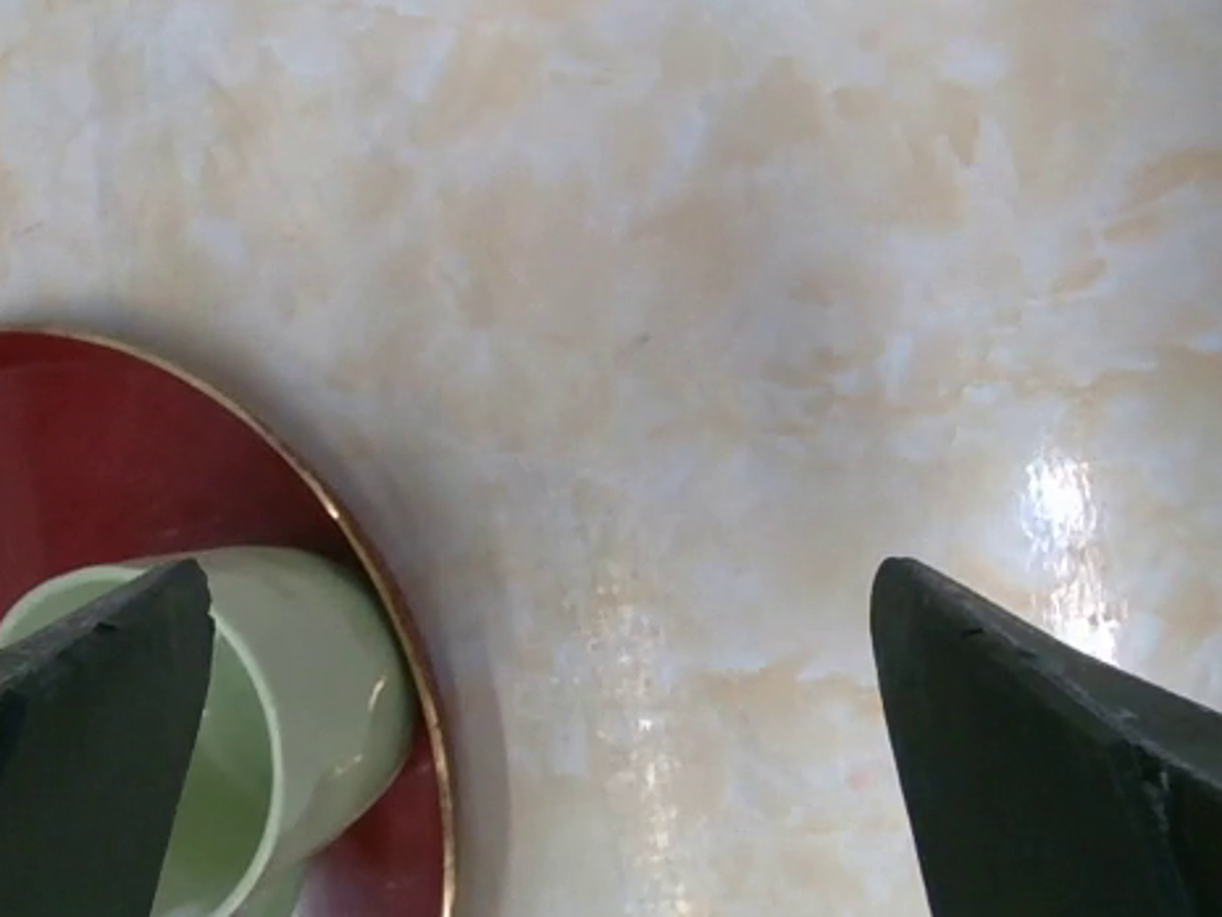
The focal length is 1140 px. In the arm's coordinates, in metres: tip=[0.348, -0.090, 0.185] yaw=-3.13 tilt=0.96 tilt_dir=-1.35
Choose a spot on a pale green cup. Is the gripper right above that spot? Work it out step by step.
Pale green cup: at (311, 705)
Going straight down, the gripper lands at: (726, 536)
Gap right in the picture ≈ -0.087 m
Gap up in the picture ≈ -0.039 m
Picture right, in the arm's axes = (cos(yaw), sin(yaw)) = (cos(-3.13), sin(-3.13)) = (-1.000, -0.012)
Picture up, in the arm's axes = (-sin(yaw), cos(yaw)) = (0.012, -1.000)
Move = gap right × picture right + gap up × picture up = -0.087 × (-1.000, -0.012) + (-0.039) × (0.012, -1.000) = (0.087, 0.040) m
Goal = tip + move = (0.348, -0.090) + (0.087, 0.040) = (0.435, -0.050) m
Length of the move = √(0.087² + 0.040²) = 0.096 m
Lined up (within 0.02 m)? 0.096 ≥ 0.02, so no
